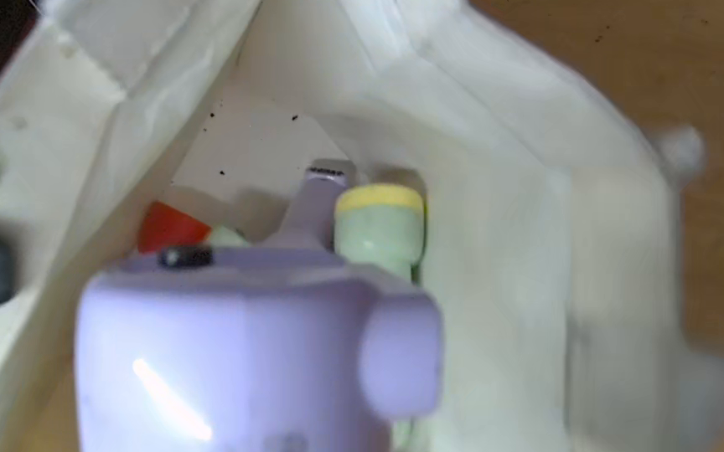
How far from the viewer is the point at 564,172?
180 millimetres

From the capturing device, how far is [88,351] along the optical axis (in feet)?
0.19

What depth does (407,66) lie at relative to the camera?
18.9 centimetres

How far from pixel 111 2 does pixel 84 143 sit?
29 millimetres

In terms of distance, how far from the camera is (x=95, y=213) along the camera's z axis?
0.445 ft

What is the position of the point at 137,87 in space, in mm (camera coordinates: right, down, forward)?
(-55, -32, 135)

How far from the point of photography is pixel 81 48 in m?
0.12

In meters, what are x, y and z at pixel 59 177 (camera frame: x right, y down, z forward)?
(-0.071, -0.011, 0.123)

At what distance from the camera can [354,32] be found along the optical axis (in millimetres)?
197

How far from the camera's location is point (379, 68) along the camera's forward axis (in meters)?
0.20

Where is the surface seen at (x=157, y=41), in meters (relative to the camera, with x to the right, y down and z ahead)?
(-0.050, -0.042, 0.136)

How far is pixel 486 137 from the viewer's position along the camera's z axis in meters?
0.20

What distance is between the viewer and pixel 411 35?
18.0 centimetres
